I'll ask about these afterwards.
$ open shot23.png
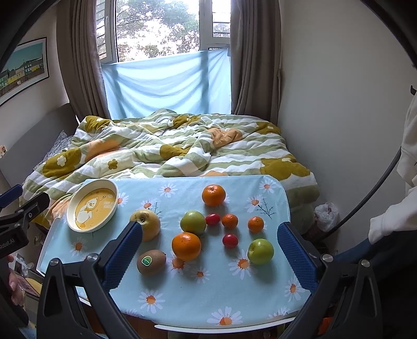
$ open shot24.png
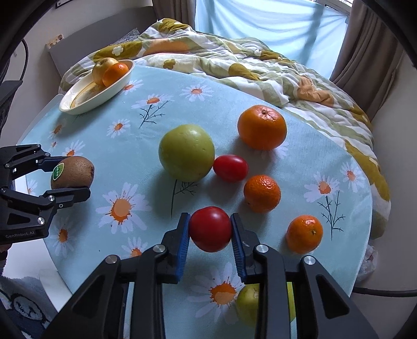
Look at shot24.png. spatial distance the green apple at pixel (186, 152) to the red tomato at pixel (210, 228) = 66 mm
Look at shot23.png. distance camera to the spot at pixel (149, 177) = 741 mm
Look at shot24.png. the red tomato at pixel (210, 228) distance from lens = 99 mm
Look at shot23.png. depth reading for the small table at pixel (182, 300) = 235 mm
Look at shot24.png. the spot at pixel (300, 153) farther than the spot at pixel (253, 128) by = 29 mm
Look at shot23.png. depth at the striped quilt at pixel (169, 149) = 854 mm
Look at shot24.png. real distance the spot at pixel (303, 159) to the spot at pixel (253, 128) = 87 mm
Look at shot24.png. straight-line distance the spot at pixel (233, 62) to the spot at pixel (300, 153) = 606 mm
